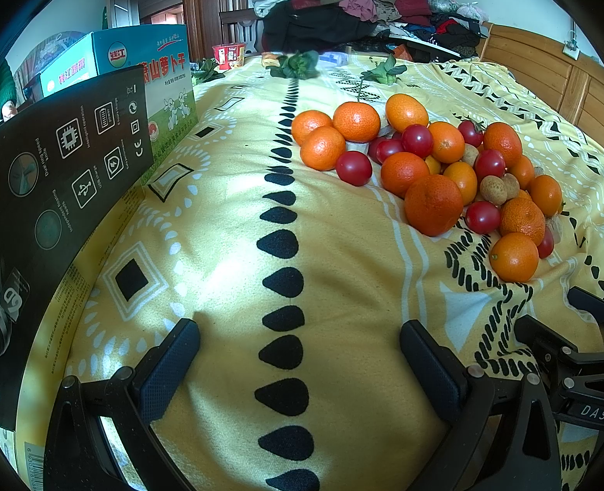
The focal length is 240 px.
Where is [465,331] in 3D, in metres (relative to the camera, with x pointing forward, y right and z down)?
(0.089, 0.079, 0.040)

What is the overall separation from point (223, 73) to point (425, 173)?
0.762m

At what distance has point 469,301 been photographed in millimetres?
97

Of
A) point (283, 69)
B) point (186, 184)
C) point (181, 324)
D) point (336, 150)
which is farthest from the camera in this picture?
point (283, 69)

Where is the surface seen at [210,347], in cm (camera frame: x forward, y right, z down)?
(8.2, -3.6, 4.0)

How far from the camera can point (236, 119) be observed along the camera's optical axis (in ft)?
0.765

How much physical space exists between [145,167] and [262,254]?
0.104 meters

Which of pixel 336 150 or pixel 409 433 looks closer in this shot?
pixel 409 433

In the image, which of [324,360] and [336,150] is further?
[336,150]

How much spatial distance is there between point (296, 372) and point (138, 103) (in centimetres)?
16.5

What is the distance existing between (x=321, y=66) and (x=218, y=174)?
2.536 feet

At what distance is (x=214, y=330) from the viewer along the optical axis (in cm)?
8.6

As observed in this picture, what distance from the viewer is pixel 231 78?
1.584 ft

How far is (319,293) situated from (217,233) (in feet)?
0.194

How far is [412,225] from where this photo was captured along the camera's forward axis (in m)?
0.131

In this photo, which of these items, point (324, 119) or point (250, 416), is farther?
point (324, 119)

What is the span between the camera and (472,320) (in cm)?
9.2

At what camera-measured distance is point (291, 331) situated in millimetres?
86

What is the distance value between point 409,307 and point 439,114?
378 millimetres

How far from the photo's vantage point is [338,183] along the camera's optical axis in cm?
14.8

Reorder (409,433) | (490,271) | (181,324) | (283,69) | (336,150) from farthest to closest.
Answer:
(283,69) > (336,150) > (490,271) > (181,324) > (409,433)

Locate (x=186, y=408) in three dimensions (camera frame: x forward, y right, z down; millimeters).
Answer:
(63, -41, 57)

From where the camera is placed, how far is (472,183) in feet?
0.479
